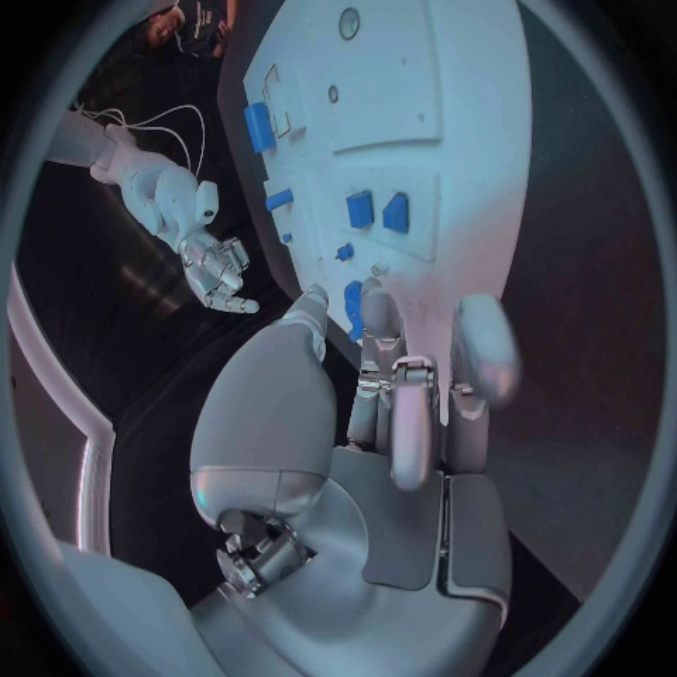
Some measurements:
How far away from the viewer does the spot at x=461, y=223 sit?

10.2 cm

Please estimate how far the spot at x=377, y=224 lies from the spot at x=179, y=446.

94.1 cm

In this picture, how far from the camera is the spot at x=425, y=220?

11.7 cm

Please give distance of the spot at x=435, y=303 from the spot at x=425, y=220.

6.1 cm

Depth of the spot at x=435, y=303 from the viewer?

15.6 cm

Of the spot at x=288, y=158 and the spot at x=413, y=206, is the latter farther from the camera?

no

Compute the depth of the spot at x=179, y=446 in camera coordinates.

58.4 cm

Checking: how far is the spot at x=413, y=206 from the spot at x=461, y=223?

3.5 cm

